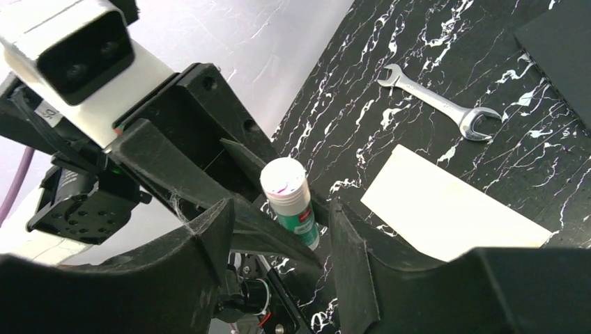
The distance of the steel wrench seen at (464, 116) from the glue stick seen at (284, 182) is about 37.2 cm.
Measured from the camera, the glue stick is 13.4 cm away.
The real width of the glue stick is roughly 1.8 cm.
